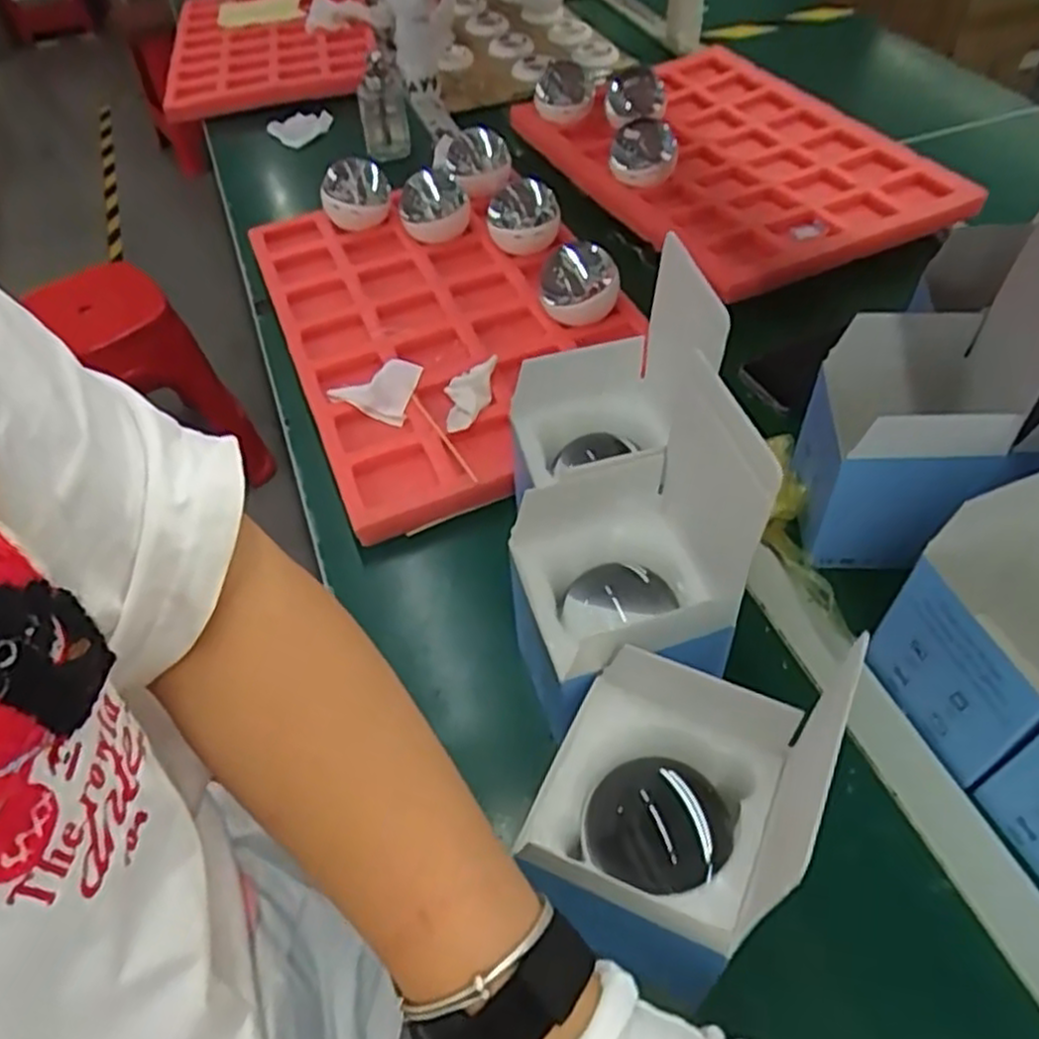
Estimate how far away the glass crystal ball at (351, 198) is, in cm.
87.3
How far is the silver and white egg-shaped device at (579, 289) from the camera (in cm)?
74.6
